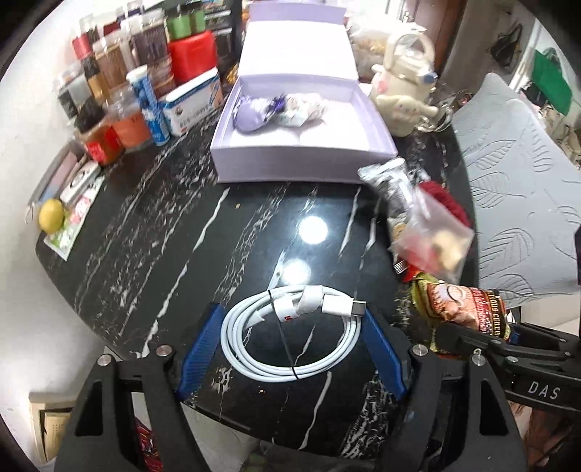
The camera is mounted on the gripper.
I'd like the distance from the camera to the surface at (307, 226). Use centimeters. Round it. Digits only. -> 25
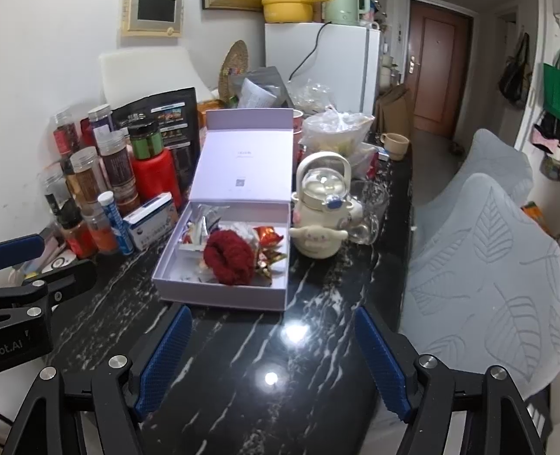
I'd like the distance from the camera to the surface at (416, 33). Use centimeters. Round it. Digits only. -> 255
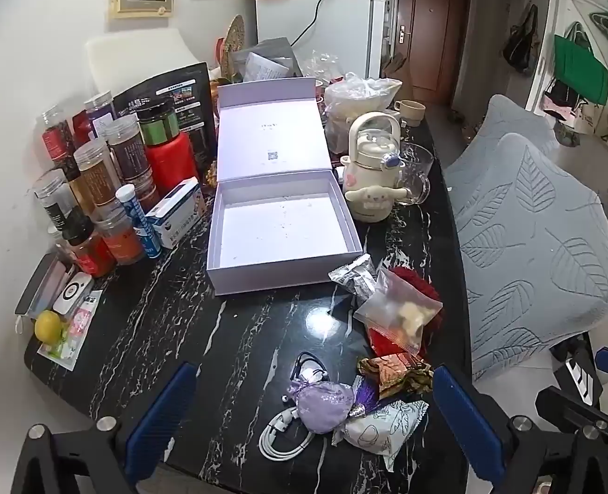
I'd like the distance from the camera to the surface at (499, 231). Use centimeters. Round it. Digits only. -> 47
